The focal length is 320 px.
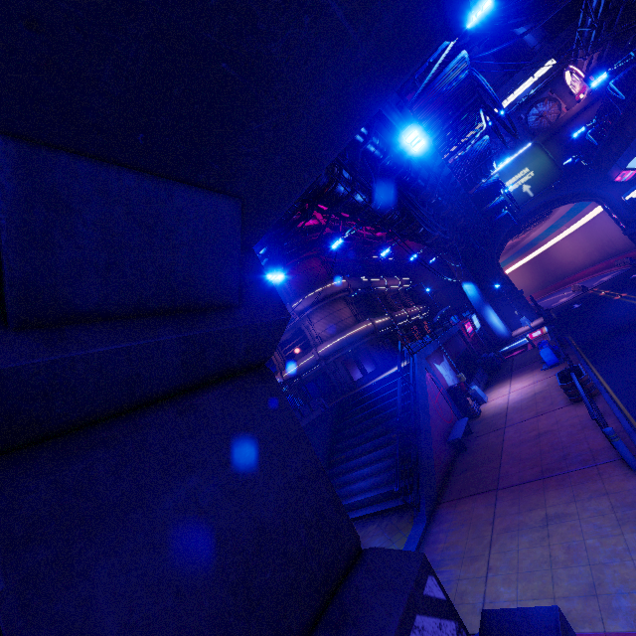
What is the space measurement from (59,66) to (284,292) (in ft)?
93.5

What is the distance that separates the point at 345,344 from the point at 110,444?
2545 centimetres

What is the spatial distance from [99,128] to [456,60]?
12.7 metres

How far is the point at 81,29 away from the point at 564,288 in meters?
71.7

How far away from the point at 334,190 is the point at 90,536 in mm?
9272

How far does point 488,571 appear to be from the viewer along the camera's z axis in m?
7.36

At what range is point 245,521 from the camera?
2238 millimetres

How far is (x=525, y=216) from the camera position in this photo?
4169cm

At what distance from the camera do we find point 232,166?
96.0 inches

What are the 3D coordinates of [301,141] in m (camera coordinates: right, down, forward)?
(-0.13, -1.43, 2.58)

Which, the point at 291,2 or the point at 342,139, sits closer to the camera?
the point at 291,2

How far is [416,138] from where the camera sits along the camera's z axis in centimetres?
596

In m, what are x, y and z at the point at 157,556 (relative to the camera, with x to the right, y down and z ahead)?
(-0.91, 1.34, 1.79)

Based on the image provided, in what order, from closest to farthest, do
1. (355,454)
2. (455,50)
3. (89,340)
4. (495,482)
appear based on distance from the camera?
1. (89,340)
2. (495,482)
3. (455,50)
4. (355,454)

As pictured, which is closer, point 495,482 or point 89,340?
point 89,340

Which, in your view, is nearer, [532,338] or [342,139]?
[342,139]

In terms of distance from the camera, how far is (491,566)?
745cm

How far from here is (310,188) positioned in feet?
27.9

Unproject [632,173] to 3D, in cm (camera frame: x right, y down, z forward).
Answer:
(3137, -1442, 3172)

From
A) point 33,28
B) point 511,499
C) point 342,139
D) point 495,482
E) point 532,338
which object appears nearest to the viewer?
point 33,28

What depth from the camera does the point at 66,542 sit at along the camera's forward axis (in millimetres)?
1575

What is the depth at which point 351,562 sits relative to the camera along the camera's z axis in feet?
8.82

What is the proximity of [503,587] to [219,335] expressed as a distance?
841cm
